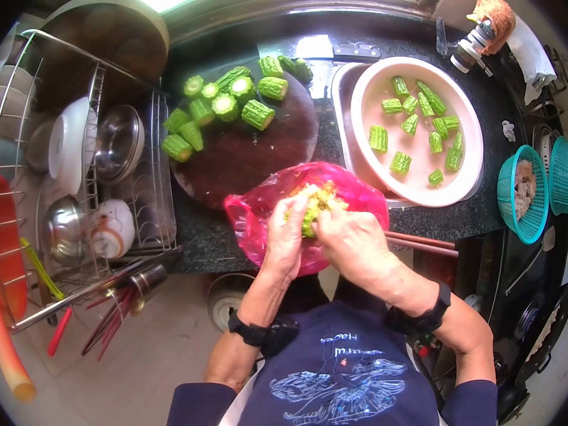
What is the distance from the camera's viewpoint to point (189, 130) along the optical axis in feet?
1.228

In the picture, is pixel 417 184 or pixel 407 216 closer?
pixel 407 216

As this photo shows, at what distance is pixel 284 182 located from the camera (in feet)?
1.258

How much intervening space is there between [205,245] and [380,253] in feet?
1.204

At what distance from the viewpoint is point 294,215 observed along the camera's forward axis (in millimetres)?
302

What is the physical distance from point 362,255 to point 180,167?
0.383 meters

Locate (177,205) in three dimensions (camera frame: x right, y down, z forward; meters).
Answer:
(-0.247, -0.020, 0.467)

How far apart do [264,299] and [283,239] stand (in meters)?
0.088

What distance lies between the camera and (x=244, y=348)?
0.277m

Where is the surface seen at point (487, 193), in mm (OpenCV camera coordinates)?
(524, -60, 377)

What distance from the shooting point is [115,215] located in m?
0.370

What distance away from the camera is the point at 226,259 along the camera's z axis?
459 millimetres

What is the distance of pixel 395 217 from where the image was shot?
0.415 meters

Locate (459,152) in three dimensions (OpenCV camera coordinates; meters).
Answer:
(0.453, -0.165, 0.416)

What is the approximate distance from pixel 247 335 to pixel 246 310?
0.038 m

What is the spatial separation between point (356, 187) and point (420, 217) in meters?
0.189

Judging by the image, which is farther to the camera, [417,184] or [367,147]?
[417,184]

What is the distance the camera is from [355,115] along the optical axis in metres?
0.400

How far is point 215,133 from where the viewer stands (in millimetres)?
398

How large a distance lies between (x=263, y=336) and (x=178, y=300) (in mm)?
698
